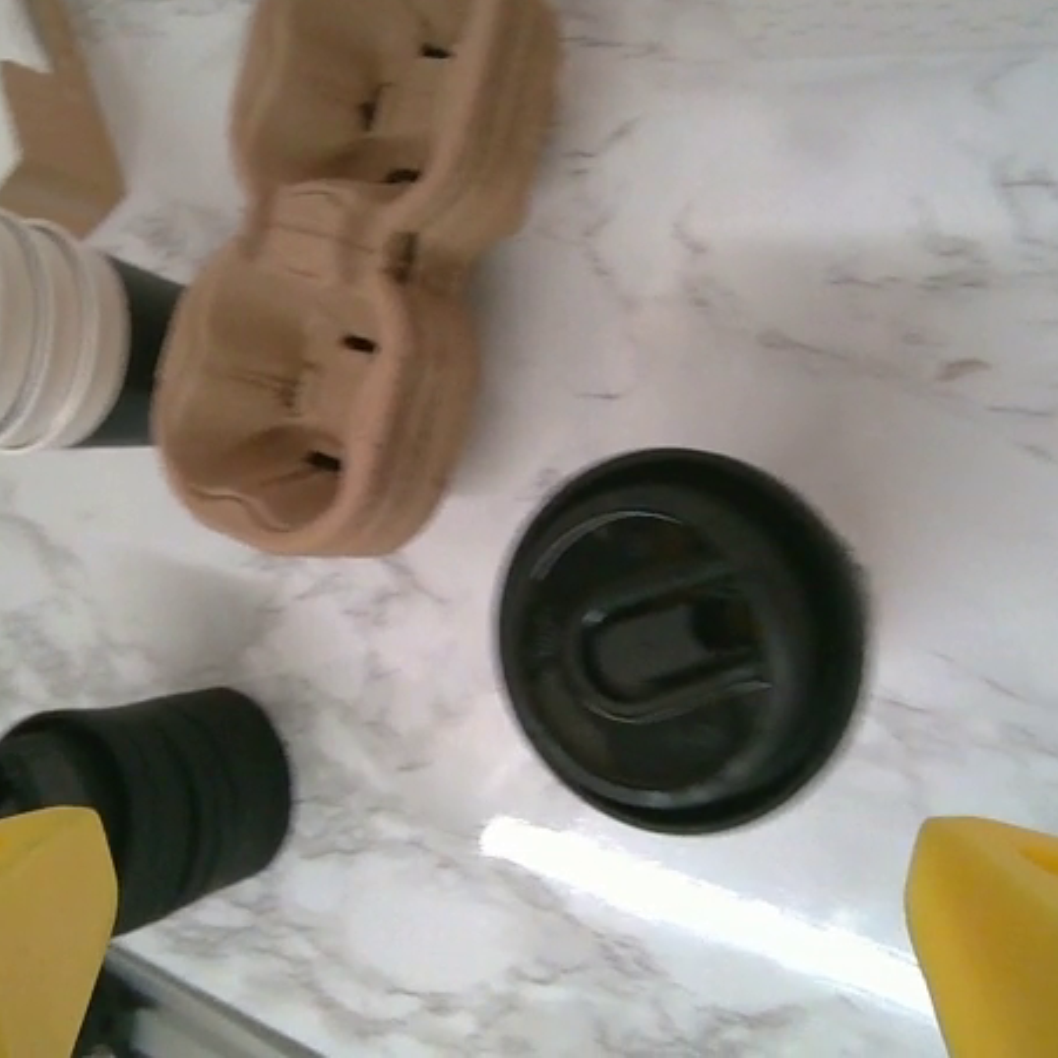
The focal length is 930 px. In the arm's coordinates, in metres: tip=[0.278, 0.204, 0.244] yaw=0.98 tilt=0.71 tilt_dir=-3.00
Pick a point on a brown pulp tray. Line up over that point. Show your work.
Brown pulp tray: pixel (397, 85)
Going straight down, the gripper lands at: (779, 716)
Error right in the picture: about -0.154 m
Error up in the picture: about 0.208 m
Picture right, in the arm's axes = (cos(yaw), sin(yaw)) = (cos(0.98), sin(0.98)) = (0.557, 0.830)
Picture up, in the arm's axes = (-sin(yaw), cos(yaw)) = (-0.830, 0.557)
Move = error right * picture right + error up * picture up = -0.154 * (0.557, 0.830) + 0.208 * (-0.830, 0.557) = (-0.258, -0.012) m
Target = tip + move = (0.278, 0.204) + (-0.258, -0.012) = (0.020, 0.192) m
Length of the move = sqrt((-0.258)^2 + (-0.012)^2) = 0.258 m
Lined up before the move (within 0.02 m)? 0.258 >= 0.02, so no
